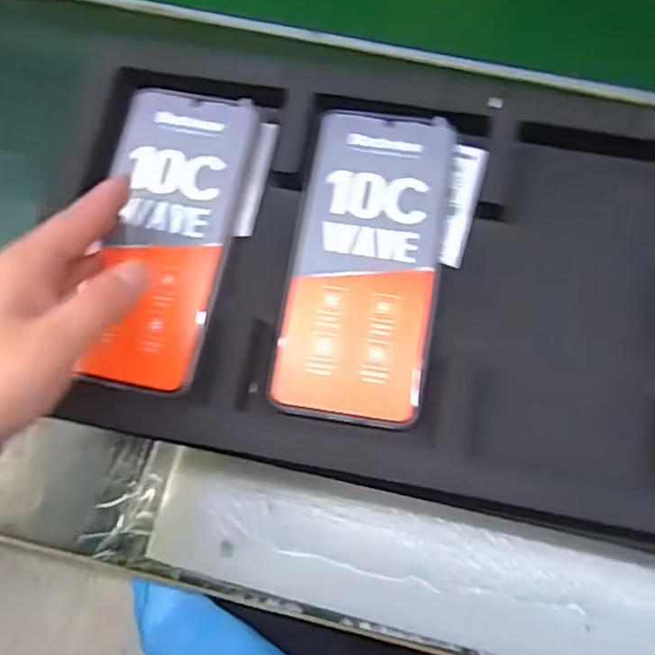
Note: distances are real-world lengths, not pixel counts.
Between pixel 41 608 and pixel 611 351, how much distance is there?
1037 millimetres

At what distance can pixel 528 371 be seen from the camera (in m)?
0.338

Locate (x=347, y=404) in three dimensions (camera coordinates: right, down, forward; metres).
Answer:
(0.011, 0.040, 0.327)

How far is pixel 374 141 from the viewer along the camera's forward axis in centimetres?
35.6

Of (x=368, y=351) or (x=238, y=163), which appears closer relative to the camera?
(x=368, y=351)

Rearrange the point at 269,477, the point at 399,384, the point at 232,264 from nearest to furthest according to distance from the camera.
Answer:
the point at 399,384
the point at 232,264
the point at 269,477

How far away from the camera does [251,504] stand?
406 millimetres

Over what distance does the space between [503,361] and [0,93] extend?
432mm

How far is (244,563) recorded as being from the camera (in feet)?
1.305

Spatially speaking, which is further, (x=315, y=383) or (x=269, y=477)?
(x=269, y=477)

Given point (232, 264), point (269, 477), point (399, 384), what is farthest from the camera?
point (269, 477)

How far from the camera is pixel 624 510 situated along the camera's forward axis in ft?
0.995

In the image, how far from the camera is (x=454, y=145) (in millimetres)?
355

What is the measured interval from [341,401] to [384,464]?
4.6 centimetres

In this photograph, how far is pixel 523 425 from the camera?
33.4cm

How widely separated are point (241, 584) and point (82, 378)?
0.525ft

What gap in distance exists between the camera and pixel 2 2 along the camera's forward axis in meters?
0.532

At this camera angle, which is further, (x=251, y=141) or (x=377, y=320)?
(x=251, y=141)

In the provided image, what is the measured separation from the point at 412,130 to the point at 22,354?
0.752 ft

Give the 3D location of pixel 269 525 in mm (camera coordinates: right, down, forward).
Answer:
(-34, 125, 402)

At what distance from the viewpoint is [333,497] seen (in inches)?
15.71

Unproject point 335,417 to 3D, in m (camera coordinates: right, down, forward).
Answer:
(0.006, 0.047, 0.333)

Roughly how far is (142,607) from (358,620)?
24.6 cm
